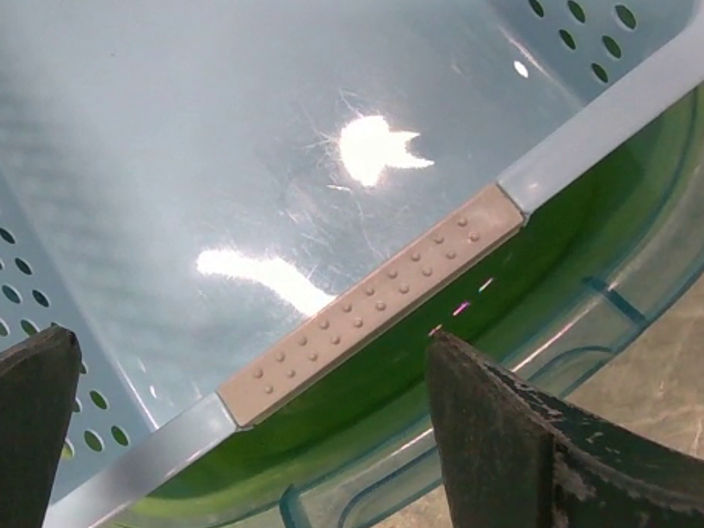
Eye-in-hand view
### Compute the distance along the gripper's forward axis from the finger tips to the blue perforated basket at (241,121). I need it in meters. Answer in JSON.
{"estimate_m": 0.127}

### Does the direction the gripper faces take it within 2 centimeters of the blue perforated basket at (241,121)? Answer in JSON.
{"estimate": false}

